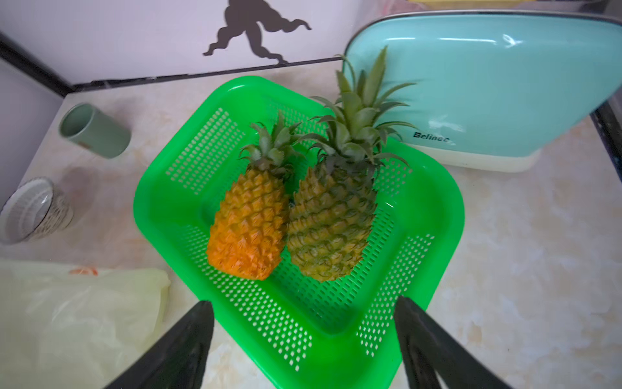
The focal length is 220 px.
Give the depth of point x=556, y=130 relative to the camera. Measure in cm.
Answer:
It's 23.5 centimeters away.
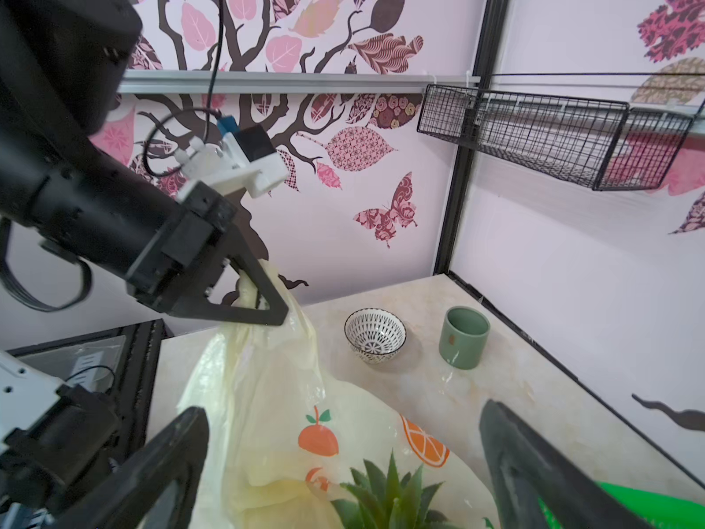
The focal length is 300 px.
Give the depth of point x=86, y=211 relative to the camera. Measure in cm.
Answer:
It's 15.3 centimeters away.
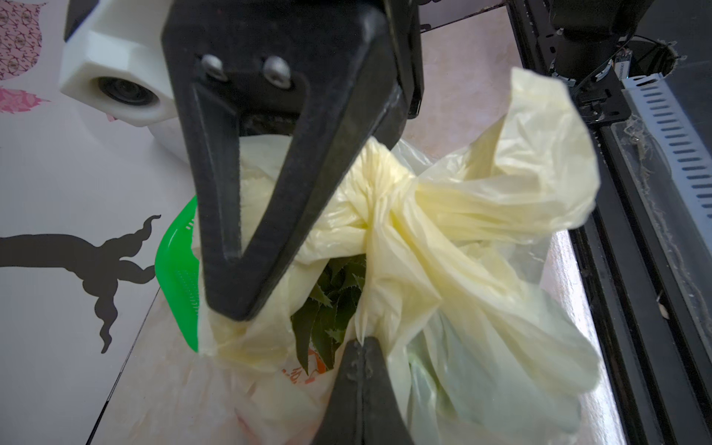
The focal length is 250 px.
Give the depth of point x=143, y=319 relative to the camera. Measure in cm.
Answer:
It's 51.6 centimeters away.
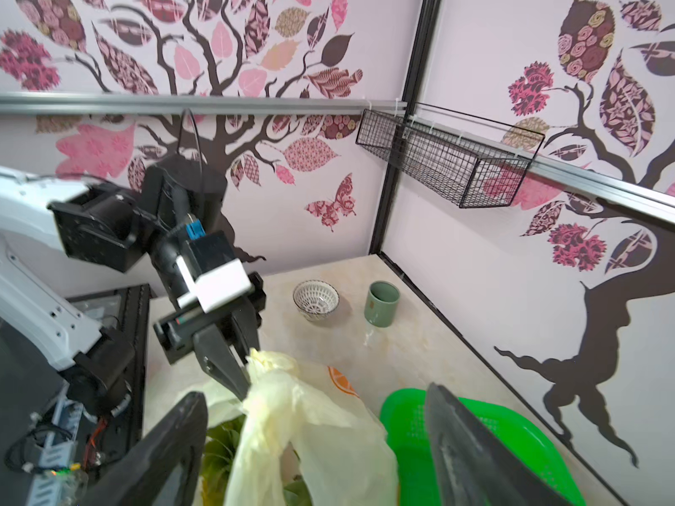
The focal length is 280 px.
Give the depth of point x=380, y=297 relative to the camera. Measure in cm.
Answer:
It's 76.0 centimeters away.
